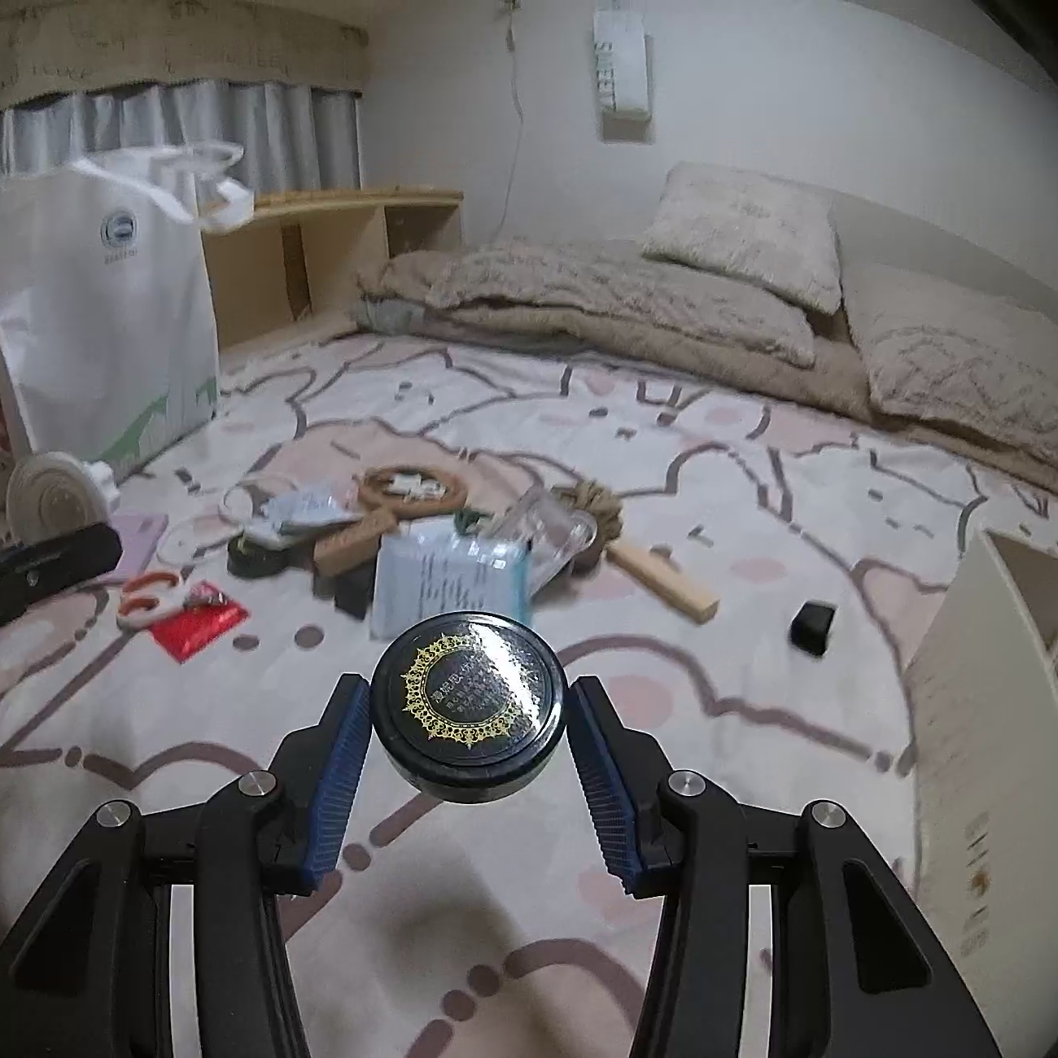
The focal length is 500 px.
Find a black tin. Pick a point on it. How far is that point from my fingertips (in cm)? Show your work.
Where the fingertips would meet: pixel (475, 699), depth ~ 12.9 cm
Black tin: pixel (467, 709), depth ~ 10.9 cm
Forward = object depth - fingertip depth = 10.9 - 12.9 = -2.0 cm
Right of the fingertips ~ -0.2 cm
Down from the fingertips ~ -0.3 cm
Total distance = sqrt(forward**2 + right**2 + down**2) = sqrt((-2.0)**2 + (-0.2)**2 + (-0.3)**2) = 2.0 cm
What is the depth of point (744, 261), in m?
0.67
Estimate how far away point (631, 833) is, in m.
0.07
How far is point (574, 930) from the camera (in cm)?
15.5
